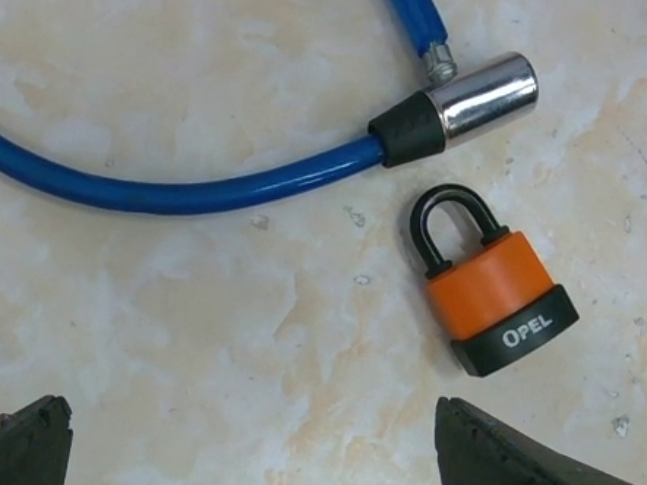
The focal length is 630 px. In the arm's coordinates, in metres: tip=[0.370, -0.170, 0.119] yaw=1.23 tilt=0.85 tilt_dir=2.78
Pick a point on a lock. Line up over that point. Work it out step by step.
Lock: pixel (505, 311)
Spot straight below the gripper: (246, 376)
Error right in the picture ≈ 0.098 m
Error up in the picture ≈ 0.026 m
Picture right, in the arm's axes = (cos(yaw), sin(yaw)) = (cos(1.23), sin(1.23)) = (0.334, 0.942)
Picture up, in the arm's axes = (-sin(yaw), cos(yaw)) = (-0.942, 0.334)
Move = error right · picture right + error up · picture up = 0.098 · (0.334, 0.942) + 0.026 · (-0.942, 0.334) = (0.008, 0.101) m
Target = tip + move = (0.370, -0.170) + (0.008, 0.101) = (0.378, -0.069) m
Distance to move = √(0.008² + 0.101²) = 0.101 m
Lined up before the move (within 0.02 m)? 0.101 ≥ 0.02, so no
